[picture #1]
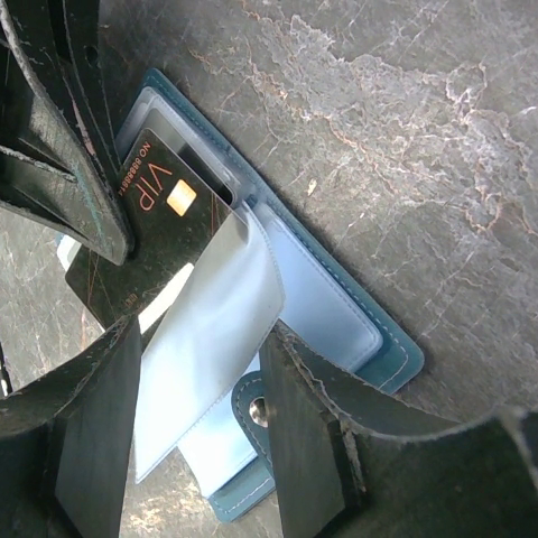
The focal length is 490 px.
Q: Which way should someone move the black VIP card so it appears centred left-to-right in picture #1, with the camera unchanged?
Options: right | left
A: right
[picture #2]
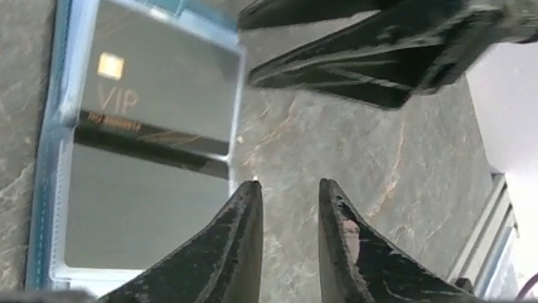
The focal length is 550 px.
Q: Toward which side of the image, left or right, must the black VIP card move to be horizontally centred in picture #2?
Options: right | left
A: right
